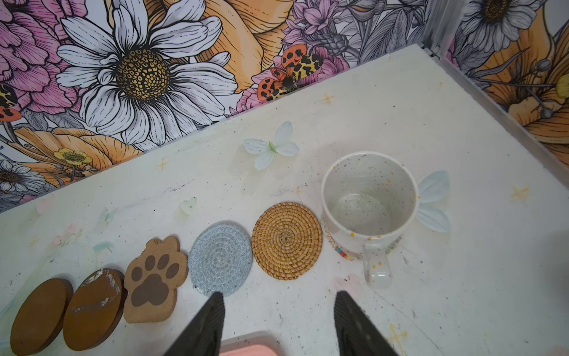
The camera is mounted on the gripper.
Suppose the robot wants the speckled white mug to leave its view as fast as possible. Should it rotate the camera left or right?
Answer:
left
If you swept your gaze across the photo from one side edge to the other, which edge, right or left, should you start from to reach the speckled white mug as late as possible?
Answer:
left
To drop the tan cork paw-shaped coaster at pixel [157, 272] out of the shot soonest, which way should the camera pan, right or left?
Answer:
right
